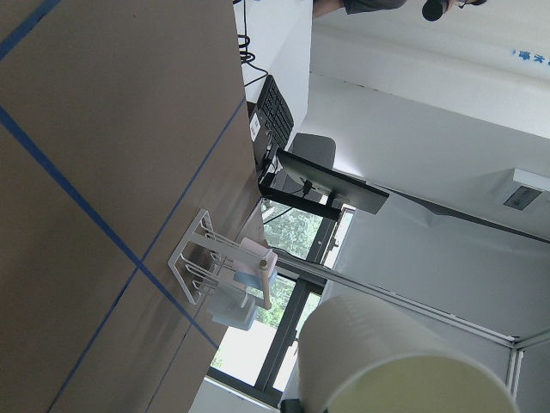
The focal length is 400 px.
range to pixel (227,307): 30.9 in
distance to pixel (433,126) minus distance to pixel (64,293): 72.7 in
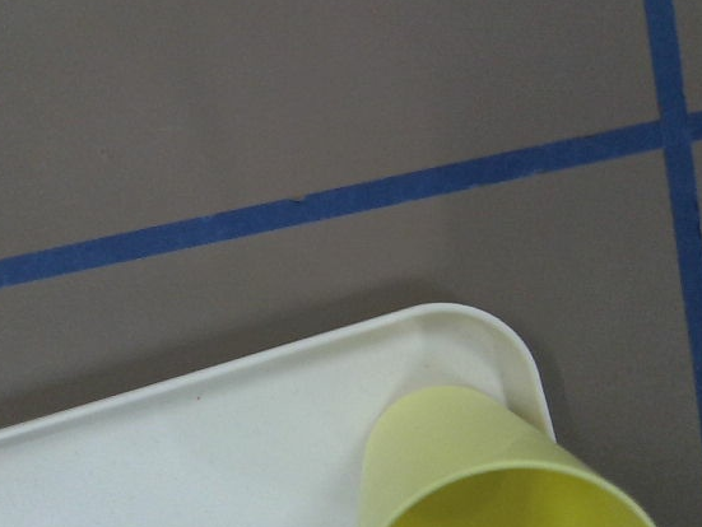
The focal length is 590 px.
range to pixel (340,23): 7.9 in
